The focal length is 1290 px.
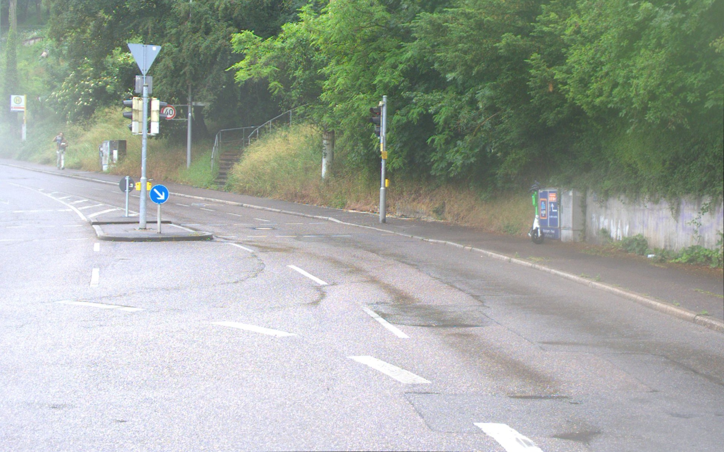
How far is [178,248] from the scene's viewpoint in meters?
25.2

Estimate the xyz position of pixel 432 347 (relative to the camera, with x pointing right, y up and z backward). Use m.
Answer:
(0.70, -1.20, -12.40)

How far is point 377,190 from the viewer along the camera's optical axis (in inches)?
1537

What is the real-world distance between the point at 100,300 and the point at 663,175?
35.4ft

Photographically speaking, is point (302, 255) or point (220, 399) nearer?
point (220, 399)

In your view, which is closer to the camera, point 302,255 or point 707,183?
point 707,183

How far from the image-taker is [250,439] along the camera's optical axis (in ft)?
26.4

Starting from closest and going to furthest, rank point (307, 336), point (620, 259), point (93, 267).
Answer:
point (307, 336) < point (93, 267) < point (620, 259)

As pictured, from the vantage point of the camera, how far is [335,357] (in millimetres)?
11416

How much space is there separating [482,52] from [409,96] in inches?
346

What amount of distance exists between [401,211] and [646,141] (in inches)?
584

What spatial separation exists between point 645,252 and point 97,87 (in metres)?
48.6

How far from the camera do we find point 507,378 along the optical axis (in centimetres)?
1066

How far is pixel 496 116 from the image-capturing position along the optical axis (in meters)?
30.7

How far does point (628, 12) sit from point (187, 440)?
1451cm

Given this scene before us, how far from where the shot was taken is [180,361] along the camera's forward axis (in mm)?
11383

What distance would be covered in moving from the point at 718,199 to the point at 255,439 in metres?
14.6

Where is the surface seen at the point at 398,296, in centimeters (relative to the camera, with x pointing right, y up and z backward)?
(52, -99, -1707)

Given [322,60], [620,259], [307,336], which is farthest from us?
[322,60]

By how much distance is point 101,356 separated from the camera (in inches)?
454

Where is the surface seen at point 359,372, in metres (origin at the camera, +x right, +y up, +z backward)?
(0.00, -1.23, -10.60)

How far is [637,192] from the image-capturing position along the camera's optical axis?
24.4 meters

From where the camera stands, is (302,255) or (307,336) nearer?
(307,336)
